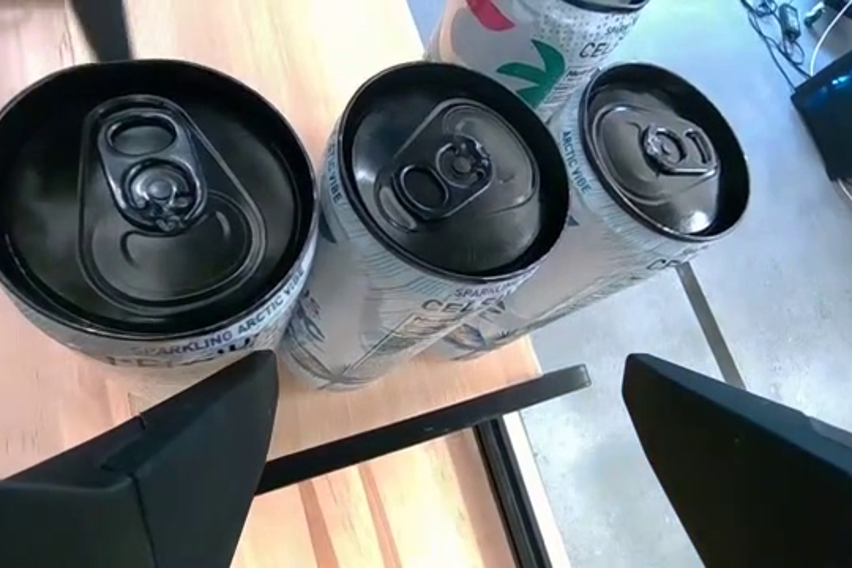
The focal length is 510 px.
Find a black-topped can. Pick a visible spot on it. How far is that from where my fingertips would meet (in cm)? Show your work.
Where the fingertips would meet: pixel (465, 369), depth ≈ 10.9 cm
Black-topped can: pixel (144, 199), depth ≈ 8.5 cm
Forward = object depth - fingertip depth = 8.5 - 10.9 = -2.4 cm
Right of the fingertips ≈ -5.6 cm
Down from the fingertips ≈ -3.2 cm
Distance = √(forward² + right² + down²) = √((-2.4)² + (-5.6)² + (-3.2)²) = 6.9 cm
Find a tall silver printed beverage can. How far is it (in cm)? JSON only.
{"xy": [445, 196], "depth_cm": 10.6}
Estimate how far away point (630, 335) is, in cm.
156.7
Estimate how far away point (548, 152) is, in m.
0.119
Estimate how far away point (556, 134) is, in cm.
13.2
